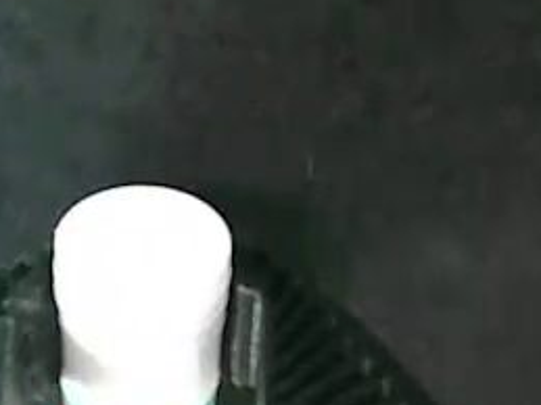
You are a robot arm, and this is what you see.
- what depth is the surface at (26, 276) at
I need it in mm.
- 121 millimetres.
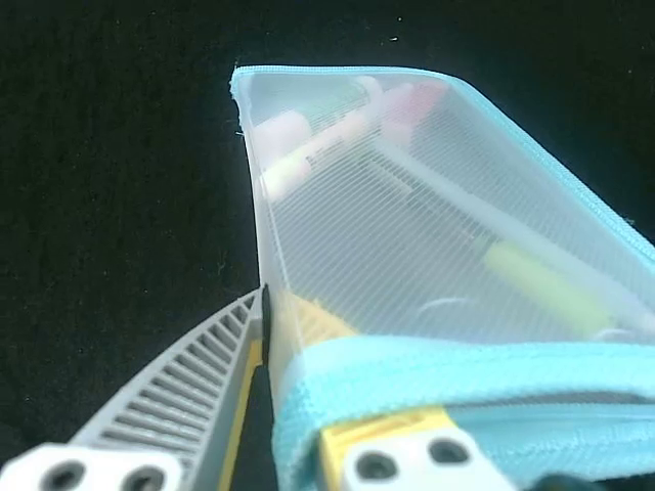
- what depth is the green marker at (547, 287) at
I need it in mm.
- 211 millimetres.
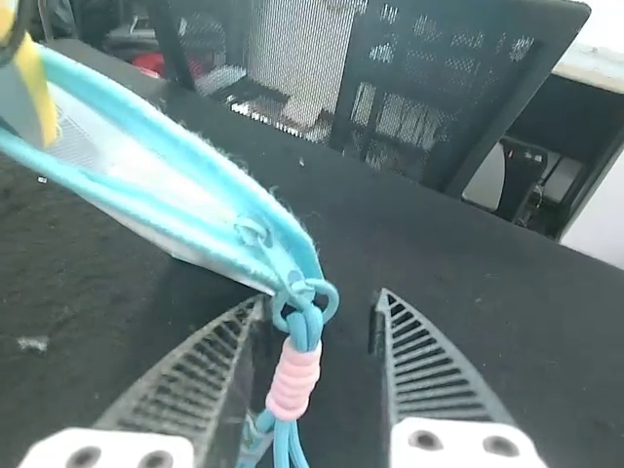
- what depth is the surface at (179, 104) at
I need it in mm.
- 504 millimetres.
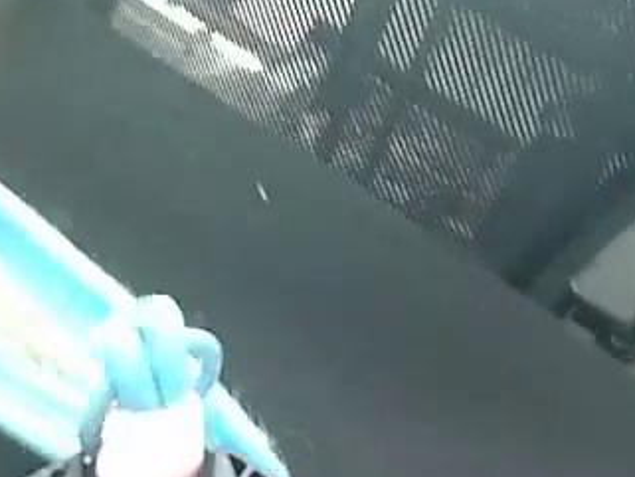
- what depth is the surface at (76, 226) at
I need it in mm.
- 406 millimetres.
